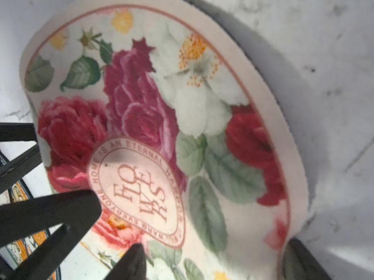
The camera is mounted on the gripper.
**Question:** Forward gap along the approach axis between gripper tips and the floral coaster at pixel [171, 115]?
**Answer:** 1.0 inches

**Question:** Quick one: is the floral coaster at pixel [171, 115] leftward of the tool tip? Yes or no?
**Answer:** yes

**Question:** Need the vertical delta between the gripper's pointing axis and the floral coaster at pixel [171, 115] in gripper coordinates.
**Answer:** 1.8 inches up

